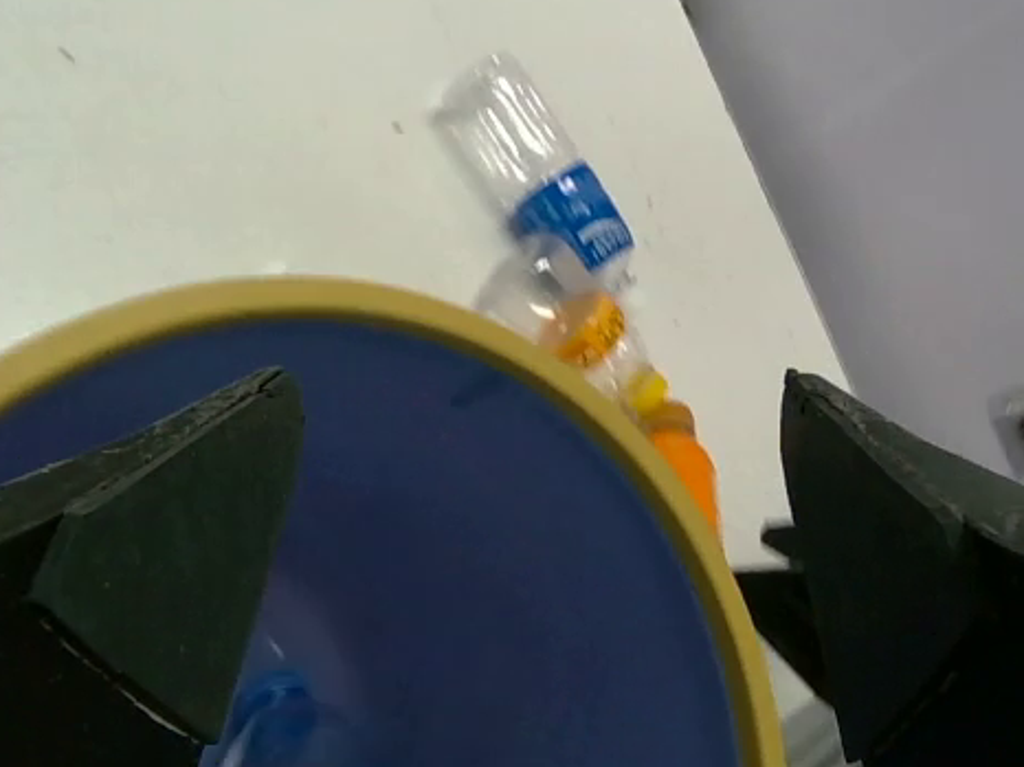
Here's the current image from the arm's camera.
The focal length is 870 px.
- How long is the bottle near 499,124 in actual size?
- 19.9 cm.
